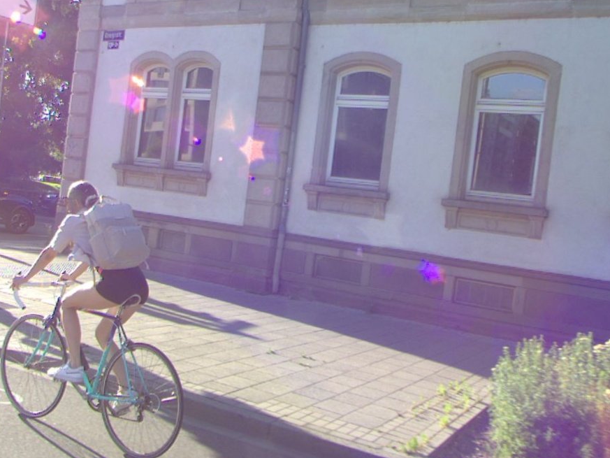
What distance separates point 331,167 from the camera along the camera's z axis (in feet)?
37.9

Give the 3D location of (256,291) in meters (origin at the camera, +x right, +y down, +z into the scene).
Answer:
(-0.81, 0.99, 11.51)

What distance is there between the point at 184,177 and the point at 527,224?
612 centimetres

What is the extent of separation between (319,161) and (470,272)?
3076mm

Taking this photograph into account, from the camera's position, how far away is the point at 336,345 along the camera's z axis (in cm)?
781

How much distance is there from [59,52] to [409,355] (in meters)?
27.5

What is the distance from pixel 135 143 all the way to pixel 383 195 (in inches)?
215

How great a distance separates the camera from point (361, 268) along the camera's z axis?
36.5 ft

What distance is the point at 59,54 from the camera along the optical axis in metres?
28.6

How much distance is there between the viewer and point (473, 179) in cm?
1029

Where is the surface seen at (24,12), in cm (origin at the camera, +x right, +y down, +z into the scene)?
(-416, -308, 1020)

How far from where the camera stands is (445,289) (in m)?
10.2

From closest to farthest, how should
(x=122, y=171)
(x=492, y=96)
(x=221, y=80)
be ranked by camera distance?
(x=492, y=96)
(x=221, y=80)
(x=122, y=171)

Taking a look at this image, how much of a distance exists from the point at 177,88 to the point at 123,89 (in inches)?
53.2

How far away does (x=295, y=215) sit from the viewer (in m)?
11.6

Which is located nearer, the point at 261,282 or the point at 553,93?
the point at 553,93

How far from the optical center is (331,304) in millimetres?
10965

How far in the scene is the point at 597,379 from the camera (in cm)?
506

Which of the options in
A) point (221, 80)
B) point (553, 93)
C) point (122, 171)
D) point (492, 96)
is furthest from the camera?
point (122, 171)

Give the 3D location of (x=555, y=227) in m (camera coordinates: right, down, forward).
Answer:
(3.44, -0.02, 9.46)

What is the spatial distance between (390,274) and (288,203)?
215cm

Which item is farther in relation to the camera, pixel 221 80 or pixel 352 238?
pixel 221 80

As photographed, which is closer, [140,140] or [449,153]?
[449,153]
